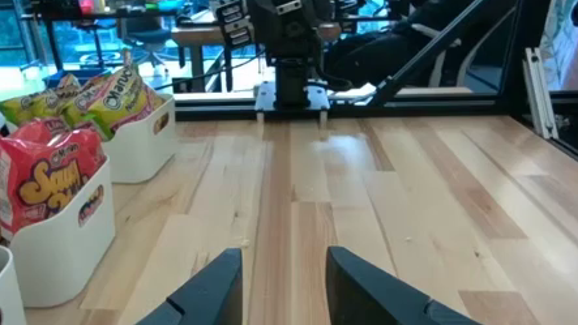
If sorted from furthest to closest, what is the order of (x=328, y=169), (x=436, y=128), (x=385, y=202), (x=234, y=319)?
(x=436, y=128) → (x=328, y=169) → (x=385, y=202) → (x=234, y=319)

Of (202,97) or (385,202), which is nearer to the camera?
(385,202)

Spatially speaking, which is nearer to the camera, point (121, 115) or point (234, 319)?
point (234, 319)

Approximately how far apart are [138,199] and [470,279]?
0.356 m

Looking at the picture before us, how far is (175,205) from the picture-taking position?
1.551ft

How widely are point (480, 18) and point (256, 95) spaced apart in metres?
0.401

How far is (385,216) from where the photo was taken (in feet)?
1.483

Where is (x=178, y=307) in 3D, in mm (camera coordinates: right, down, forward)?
(-19, 25, 69)

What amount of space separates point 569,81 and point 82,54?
13.100 ft

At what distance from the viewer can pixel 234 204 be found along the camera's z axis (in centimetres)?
47.3

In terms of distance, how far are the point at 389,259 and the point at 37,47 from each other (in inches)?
186.32

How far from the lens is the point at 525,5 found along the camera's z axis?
695 millimetres

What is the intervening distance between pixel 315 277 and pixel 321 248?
4.4cm

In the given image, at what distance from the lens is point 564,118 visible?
759 mm

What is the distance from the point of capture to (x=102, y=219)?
37.4cm

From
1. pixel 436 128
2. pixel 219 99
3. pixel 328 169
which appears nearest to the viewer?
pixel 328 169

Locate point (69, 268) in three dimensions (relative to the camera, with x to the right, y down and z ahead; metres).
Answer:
(-0.174, 0.084, 0.314)

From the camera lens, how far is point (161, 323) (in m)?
0.063

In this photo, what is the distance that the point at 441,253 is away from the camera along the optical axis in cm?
38.8

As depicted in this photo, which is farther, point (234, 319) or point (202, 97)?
point (202, 97)

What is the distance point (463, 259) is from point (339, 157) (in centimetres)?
24.8

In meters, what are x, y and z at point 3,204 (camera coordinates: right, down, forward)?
(-0.208, 0.030, 0.285)

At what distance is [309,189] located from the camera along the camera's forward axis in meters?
0.507
